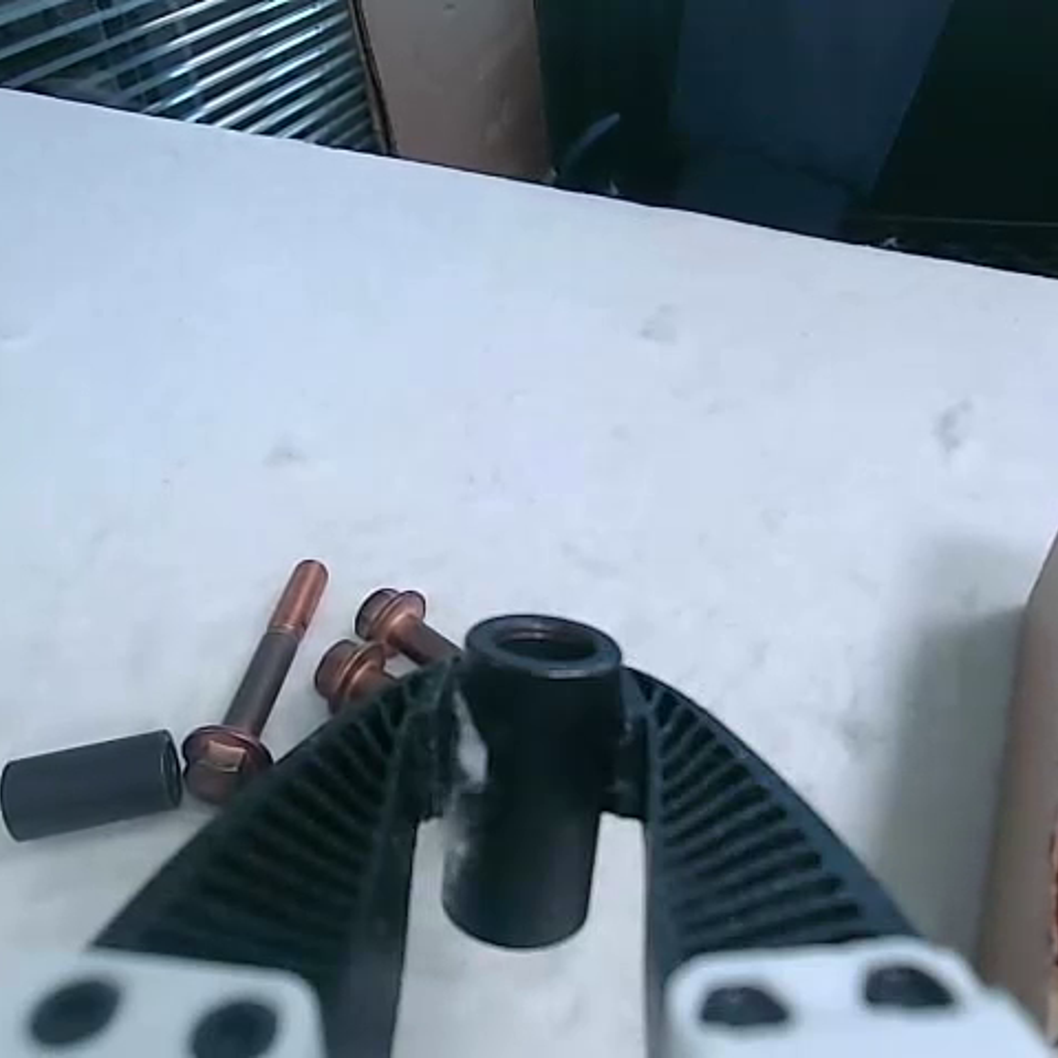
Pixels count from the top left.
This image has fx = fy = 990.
[INFO] the black sleeve at (x=538, y=774) longest visible dimension (inches): 1.7
[INFO] the black sleeve at (x=538, y=774) grip opening (inches): 0.8
